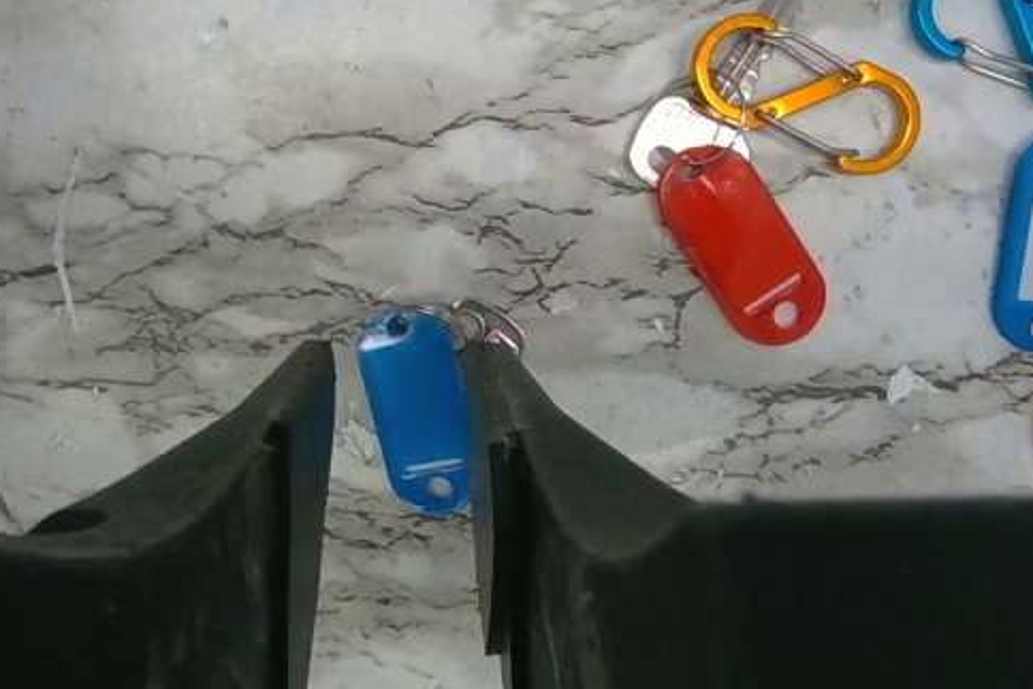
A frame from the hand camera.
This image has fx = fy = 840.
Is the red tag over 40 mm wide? Nope.
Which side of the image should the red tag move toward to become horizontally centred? Left.
